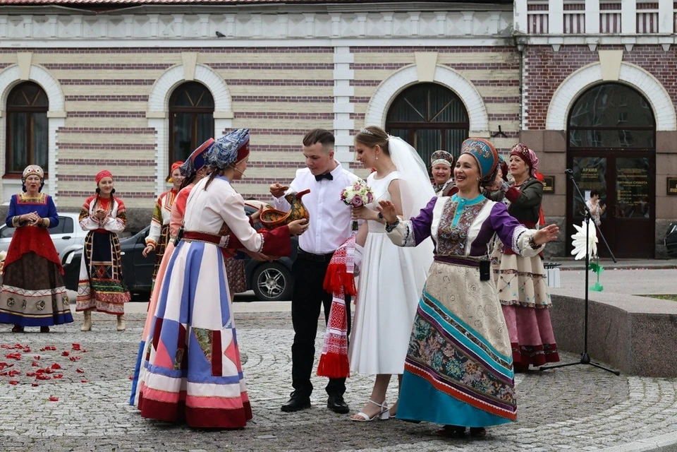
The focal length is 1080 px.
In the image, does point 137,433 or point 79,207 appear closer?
point 137,433

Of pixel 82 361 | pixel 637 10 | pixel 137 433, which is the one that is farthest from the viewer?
pixel 637 10

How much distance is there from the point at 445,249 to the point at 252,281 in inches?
406

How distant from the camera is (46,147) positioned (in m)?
24.9

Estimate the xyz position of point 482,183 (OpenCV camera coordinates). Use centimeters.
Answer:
(94, -28, 711)

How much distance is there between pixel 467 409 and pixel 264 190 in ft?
57.1

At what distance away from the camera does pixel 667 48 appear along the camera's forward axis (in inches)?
914

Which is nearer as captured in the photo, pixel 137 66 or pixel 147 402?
pixel 147 402

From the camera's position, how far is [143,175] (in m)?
24.3

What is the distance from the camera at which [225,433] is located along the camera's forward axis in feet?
22.5

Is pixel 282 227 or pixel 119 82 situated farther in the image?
pixel 119 82

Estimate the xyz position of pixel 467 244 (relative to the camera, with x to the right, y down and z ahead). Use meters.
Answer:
(0.82, 0.12, 6.90)

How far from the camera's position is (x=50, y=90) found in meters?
24.4

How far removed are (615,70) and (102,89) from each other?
11271 mm

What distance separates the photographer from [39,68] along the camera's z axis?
963 inches

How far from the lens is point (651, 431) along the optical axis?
276 inches

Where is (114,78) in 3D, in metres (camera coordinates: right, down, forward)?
(-5.01, -3.30, 24.22)

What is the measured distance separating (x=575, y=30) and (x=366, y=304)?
17292 mm

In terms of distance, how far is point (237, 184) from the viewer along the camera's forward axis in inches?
930

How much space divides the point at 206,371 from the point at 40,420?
1243 mm

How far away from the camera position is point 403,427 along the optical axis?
23.4ft

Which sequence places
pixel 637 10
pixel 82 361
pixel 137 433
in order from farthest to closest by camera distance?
pixel 637 10
pixel 82 361
pixel 137 433

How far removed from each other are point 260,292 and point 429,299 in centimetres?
1022
